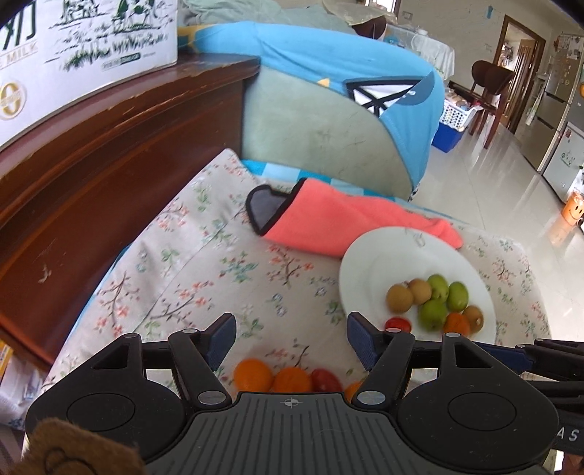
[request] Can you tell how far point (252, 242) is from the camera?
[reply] 31.5 cm
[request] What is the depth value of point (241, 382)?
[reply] 18.7 cm
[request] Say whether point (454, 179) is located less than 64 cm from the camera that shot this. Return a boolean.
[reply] False
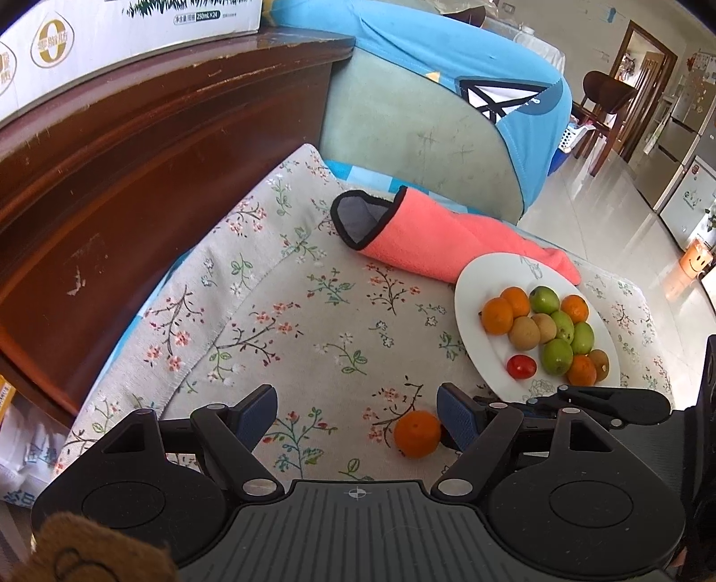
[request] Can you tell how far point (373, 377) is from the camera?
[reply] 23.5 cm
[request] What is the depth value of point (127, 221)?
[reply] 16.8 cm
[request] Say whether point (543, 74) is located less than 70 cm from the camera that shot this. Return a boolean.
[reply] True
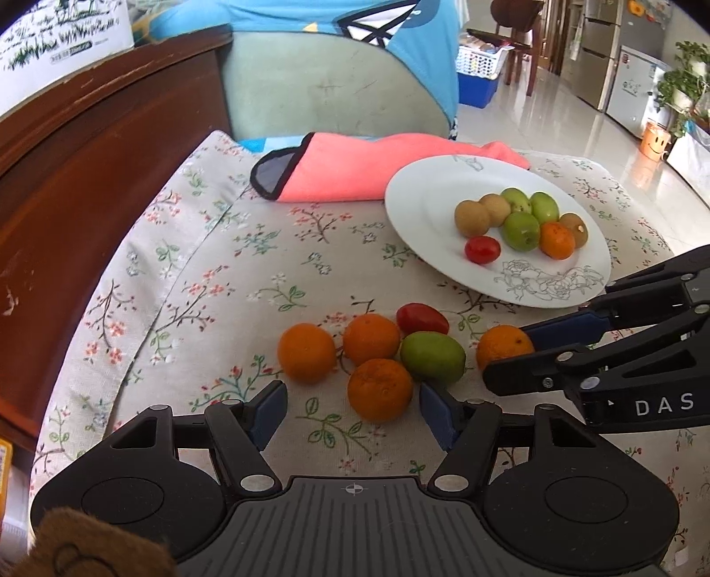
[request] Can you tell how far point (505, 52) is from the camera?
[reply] 120.6 cm
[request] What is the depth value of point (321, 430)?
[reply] 16.0 cm
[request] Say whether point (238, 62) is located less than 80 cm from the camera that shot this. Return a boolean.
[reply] True
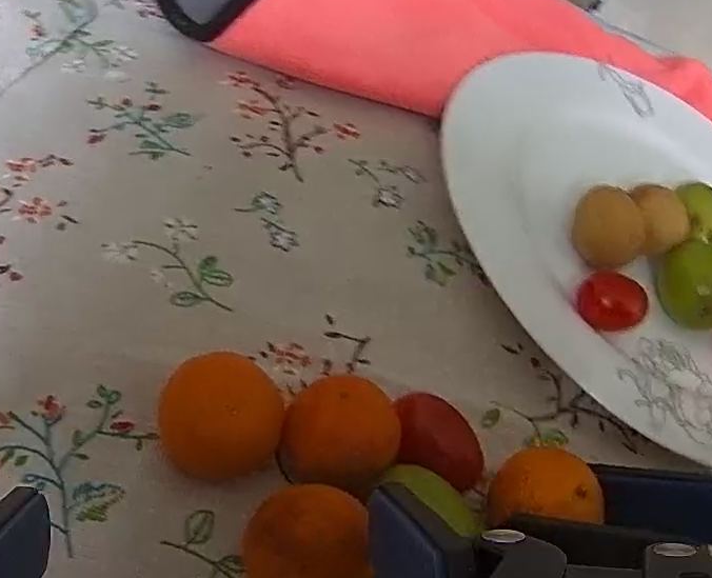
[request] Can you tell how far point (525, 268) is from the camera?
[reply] 25.8 cm
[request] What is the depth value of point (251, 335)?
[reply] 22.4 cm
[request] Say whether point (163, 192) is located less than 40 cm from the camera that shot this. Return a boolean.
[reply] True
